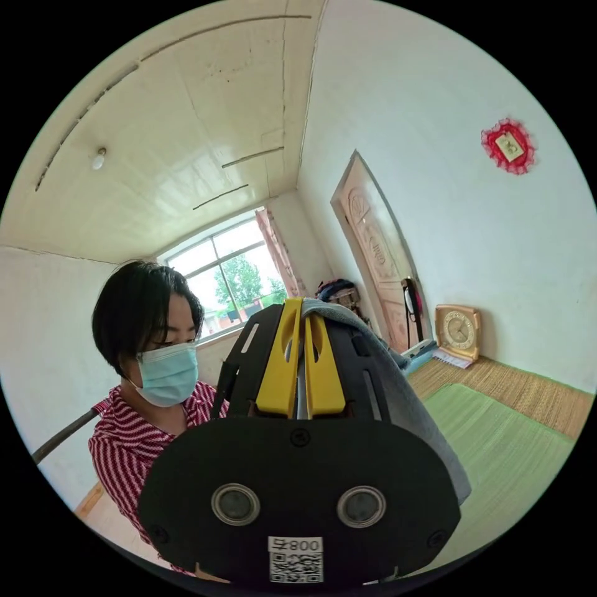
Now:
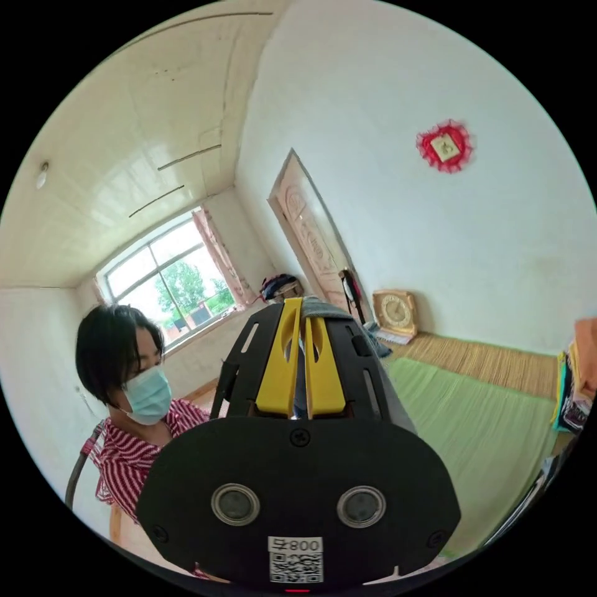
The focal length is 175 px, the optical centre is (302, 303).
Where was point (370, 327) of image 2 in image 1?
[428, 345]
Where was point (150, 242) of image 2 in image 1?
[213, 236]
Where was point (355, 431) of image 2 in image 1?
on the gripper
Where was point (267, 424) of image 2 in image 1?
on the gripper
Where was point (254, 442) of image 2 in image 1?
on the gripper
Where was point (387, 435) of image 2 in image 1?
on the gripper
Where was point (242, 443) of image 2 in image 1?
on the gripper
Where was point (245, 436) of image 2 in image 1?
on the gripper
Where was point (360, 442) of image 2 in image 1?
on the gripper
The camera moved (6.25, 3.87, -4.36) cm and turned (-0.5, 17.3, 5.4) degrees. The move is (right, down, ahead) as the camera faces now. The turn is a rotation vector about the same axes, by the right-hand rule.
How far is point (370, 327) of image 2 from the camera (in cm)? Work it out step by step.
In image 1: (428, 345)
Lens distortion: too large to triangulate
Depth ≈ 163.2 cm
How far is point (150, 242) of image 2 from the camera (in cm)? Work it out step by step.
In image 1: (213, 236)
Lens distortion: too large to triangulate
Depth ≈ 297.3 cm
